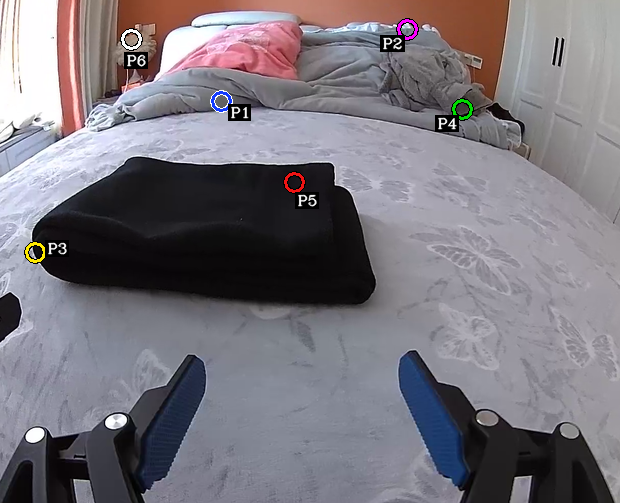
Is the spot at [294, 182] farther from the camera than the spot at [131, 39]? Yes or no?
no
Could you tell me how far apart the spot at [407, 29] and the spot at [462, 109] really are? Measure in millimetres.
827 mm
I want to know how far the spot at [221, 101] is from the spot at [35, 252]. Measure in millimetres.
891 mm
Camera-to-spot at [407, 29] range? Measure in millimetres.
1446 mm
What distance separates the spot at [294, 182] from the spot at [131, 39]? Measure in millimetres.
2084 mm
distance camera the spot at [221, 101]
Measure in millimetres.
939 mm
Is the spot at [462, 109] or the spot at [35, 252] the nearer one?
the spot at [35, 252]
